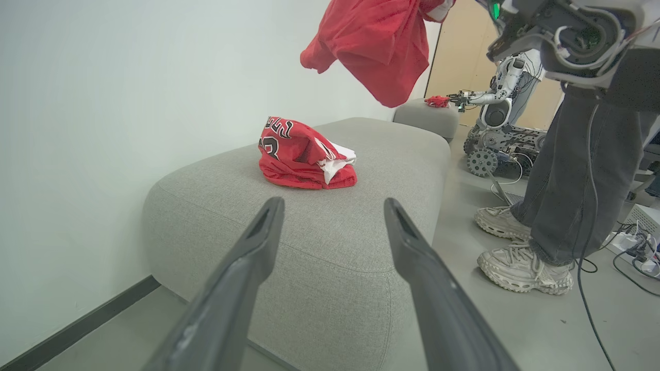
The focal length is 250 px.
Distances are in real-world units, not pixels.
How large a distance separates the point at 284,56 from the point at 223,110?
11.22 inches

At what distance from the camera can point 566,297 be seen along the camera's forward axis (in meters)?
0.759

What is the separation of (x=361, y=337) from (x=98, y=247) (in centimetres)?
55.7

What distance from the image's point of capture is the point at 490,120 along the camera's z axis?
65.63 inches

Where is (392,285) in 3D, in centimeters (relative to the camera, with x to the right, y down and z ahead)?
(8.5, 12.5, 35.3)

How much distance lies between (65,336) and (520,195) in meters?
1.899

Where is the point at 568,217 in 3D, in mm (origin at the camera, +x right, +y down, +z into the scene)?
(642, 56, 653)

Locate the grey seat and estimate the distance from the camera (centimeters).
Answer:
[319, 242], 37.9 centimeters

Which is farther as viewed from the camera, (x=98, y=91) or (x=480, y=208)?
(x=480, y=208)

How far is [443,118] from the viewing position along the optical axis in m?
2.093

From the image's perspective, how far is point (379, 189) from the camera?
0.509 m

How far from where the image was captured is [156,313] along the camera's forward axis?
573mm

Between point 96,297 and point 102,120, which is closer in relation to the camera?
point 102,120

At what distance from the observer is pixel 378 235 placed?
400 mm

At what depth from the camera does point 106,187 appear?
1.566ft

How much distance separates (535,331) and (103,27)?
1.162 metres

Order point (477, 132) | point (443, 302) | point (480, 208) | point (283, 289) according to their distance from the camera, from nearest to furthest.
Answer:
1. point (443, 302)
2. point (283, 289)
3. point (480, 208)
4. point (477, 132)

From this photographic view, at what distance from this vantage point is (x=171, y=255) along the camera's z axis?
1.566ft
